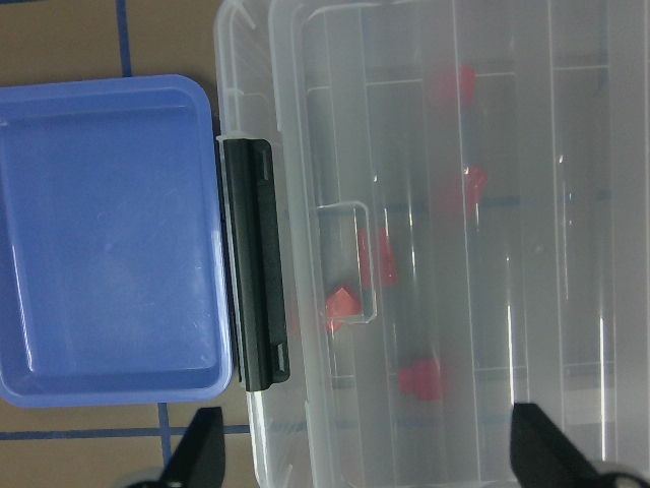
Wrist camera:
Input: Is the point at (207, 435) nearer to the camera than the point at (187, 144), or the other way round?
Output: The point at (207, 435).
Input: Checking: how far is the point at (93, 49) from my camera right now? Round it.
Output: ~45 centimeters.
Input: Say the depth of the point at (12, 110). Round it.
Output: ~45 centimeters.
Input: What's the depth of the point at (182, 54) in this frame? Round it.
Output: ~45 centimeters.
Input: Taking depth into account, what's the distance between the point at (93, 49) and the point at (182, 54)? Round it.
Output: ~9 centimeters.
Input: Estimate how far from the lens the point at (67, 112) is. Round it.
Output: ~46 centimeters.
